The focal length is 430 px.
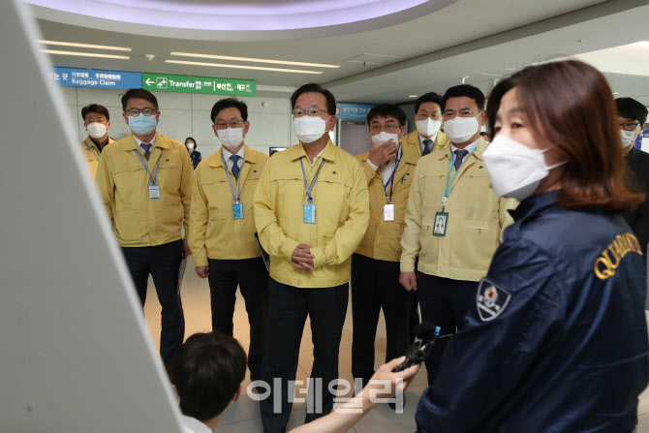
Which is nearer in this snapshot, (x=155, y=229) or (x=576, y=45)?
(x=155, y=229)

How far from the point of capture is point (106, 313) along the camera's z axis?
259 mm

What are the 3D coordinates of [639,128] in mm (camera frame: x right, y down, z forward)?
(1961, -548, 2656)

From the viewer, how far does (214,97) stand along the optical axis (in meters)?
10.1

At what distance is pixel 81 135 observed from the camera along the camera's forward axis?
8.84 m

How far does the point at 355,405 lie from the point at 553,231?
0.59 meters

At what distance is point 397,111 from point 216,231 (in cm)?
144

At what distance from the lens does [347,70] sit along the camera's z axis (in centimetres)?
833

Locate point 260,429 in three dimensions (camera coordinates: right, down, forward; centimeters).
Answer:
(-34, 114, 228)

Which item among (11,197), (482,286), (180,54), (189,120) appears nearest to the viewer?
(11,197)

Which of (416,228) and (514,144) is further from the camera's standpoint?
(416,228)

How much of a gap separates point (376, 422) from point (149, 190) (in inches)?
76.4

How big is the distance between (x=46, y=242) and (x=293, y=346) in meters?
2.07

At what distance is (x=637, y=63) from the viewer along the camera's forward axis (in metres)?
7.87

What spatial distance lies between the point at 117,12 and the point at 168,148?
12.1ft

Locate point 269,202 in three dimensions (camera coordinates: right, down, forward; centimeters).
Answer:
(-29, -7, 223)

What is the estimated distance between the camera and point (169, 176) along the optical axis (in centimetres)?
277

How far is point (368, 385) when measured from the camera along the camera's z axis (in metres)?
0.97

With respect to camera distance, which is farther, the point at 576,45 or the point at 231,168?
the point at 576,45

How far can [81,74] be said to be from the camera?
24.2 ft

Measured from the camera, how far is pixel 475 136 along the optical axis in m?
2.23

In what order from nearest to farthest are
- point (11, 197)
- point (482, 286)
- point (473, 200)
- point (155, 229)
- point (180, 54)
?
1. point (11, 197)
2. point (482, 286)
3. point (473, 200)
4. point (155, 229)
5. point (180, 54)

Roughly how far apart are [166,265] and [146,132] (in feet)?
2.94
